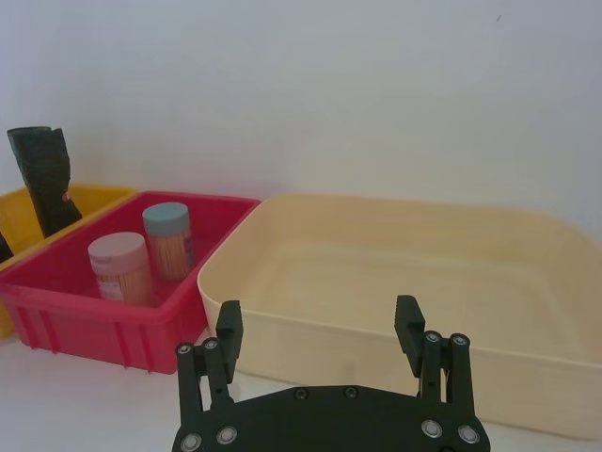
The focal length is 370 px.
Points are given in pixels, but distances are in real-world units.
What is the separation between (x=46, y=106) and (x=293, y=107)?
36.7cm

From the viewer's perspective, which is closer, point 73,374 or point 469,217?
point 73,374

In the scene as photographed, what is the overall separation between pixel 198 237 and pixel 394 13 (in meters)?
0.368

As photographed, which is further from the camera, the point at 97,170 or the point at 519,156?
the point at 97,170

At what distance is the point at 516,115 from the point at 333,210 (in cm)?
23.4

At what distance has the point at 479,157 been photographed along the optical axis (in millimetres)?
432

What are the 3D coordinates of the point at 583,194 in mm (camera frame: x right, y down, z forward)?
(327, -36, 425)

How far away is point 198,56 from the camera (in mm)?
453

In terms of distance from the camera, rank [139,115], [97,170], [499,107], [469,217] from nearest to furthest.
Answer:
[499,107] < [469,217] < [139,115] < [97,170]

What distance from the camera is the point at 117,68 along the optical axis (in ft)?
1.582

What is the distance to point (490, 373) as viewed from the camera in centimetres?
24.3

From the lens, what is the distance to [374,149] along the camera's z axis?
0.453 metres

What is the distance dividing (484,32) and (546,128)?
12.5 cm

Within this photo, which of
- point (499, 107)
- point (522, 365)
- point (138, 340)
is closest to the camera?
point (522, 365)

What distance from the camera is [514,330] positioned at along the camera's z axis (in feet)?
1.198

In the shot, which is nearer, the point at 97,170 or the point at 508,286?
the point at 508,286

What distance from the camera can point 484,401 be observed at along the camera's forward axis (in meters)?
0.260

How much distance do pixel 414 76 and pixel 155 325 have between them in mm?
362

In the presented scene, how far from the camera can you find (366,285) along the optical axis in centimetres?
43.4

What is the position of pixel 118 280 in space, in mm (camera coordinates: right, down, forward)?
(-168, 50, 340)

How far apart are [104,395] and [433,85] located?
0.438m

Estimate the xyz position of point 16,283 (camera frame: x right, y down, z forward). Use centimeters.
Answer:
(-26.1, 5.4, 33.6)

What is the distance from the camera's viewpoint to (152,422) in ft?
0.904
